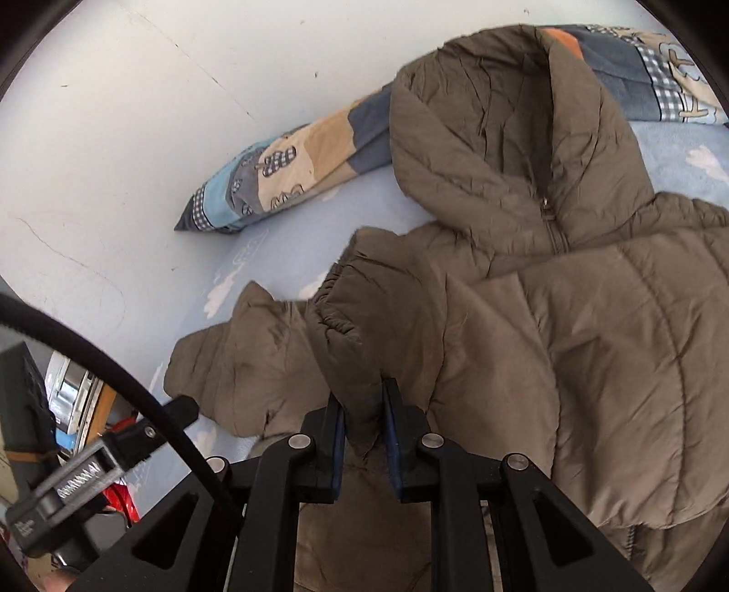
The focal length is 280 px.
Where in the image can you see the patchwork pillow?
(292, 178)

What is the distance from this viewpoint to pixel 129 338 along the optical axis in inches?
23.22

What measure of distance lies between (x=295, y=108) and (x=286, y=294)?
86.1cm

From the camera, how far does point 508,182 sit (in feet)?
0.708

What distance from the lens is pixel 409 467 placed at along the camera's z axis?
0.068m

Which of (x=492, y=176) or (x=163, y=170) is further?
(x=163, y=170)

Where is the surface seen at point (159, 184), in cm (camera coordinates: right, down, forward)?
(-64.0, -41.0, 65.6)

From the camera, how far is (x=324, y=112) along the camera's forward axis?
0.822m

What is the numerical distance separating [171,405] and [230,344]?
16.6 cm

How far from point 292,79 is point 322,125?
1.693ft

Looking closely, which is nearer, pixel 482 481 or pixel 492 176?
pixel 482 481

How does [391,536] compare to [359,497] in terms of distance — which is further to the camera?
[359,497]

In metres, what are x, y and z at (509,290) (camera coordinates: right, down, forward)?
(0.098, -0.014, 0.164)

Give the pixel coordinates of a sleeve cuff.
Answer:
(342, 328)

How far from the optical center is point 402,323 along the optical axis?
0.125 meters

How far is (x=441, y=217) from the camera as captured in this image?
23.7cm

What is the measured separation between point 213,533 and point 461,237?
0.832 ft

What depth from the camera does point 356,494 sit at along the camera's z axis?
0.463ft

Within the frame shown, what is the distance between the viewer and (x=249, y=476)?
61 mm
